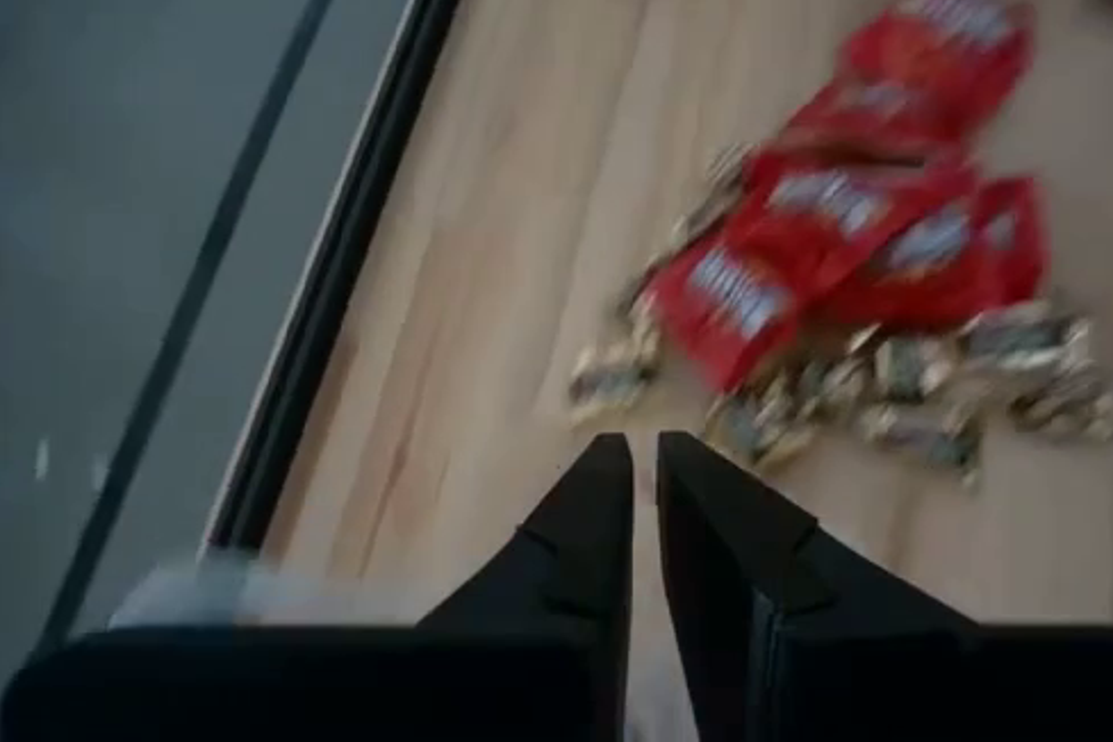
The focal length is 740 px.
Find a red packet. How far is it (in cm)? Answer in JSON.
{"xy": [947, 44], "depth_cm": 36.5}
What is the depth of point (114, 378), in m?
1.617
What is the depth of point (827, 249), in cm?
30.9
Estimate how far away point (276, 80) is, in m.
1.781
